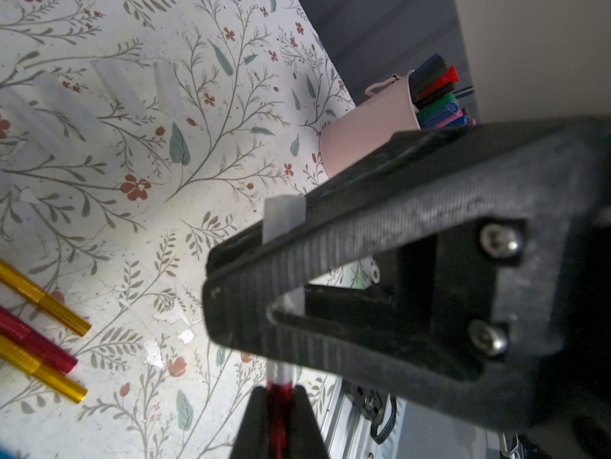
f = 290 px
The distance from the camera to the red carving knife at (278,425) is 80 millimetres.
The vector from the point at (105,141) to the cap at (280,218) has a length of 173 millimetres.
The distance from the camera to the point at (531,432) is 70 millimetres.
